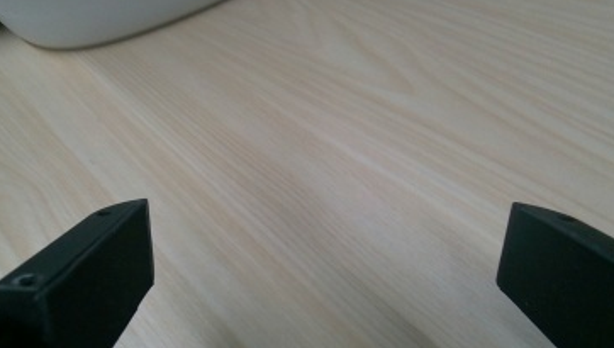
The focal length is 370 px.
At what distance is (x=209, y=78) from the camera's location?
18.7 centimetres

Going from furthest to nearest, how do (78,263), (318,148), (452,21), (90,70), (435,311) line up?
(452,21), (90,70), (318,148), (435,311), (78,263)

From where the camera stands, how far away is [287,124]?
170 mm

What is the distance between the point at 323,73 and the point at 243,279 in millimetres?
110

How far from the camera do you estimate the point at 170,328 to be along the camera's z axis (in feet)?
0.394

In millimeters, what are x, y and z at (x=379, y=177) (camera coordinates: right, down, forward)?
(29, 1, 154)

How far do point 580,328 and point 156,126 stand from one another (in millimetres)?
165

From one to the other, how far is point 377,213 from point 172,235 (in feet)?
0.262

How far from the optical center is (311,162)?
0.158 m

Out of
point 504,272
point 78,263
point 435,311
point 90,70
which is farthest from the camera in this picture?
point 90,70

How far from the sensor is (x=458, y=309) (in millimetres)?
125

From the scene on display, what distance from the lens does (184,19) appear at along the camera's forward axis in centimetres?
21.7

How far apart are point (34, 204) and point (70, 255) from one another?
0.113 metres

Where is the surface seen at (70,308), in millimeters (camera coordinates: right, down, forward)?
(-38, 22, 57)

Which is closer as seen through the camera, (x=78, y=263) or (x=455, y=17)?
(x=78, y=263)

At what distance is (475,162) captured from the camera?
0.158m

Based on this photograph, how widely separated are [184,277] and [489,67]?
6.87 inches

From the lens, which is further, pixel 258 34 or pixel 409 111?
pixel 258 34

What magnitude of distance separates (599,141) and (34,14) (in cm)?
27.3

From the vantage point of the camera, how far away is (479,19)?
0.699 ft

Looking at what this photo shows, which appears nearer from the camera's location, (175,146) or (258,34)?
(175,146)

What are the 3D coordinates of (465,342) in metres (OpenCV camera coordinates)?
(0.051, 0.054, 0.119)

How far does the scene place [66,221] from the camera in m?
0.141
